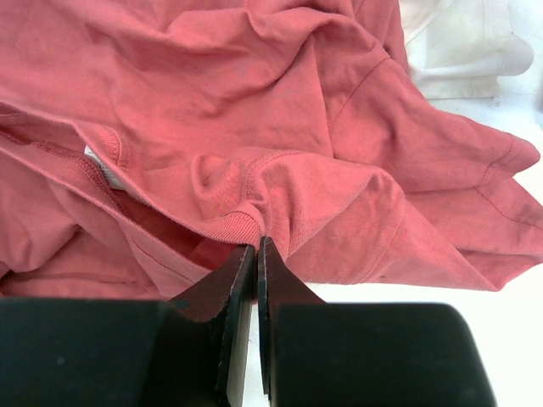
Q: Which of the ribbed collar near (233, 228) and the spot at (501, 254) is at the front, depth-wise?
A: It's the ribbed collar near (233, 228).
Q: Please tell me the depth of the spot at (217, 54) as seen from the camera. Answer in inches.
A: 8.1 in, roughly.
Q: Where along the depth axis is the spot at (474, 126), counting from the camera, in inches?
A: About 7.7 in from the camera.
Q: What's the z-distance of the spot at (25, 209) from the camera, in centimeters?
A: Depth: 19.3 cm.
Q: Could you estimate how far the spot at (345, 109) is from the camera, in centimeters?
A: Roughly 20.0 cm.
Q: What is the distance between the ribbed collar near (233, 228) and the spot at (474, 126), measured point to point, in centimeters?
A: That's roughly 15.9 cm.
